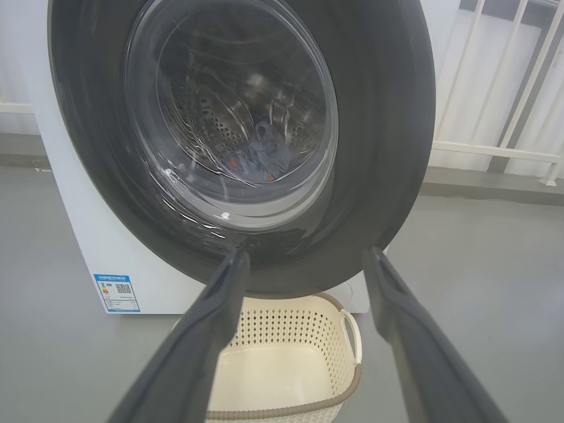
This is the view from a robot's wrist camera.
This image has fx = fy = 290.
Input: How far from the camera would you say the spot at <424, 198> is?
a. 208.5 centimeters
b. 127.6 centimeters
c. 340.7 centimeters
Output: b. 127.6 centimeters
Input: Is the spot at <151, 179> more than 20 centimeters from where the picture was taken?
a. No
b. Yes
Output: b. Yes
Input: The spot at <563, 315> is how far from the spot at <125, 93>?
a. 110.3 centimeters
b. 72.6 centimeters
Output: a. 110.3 centimeters
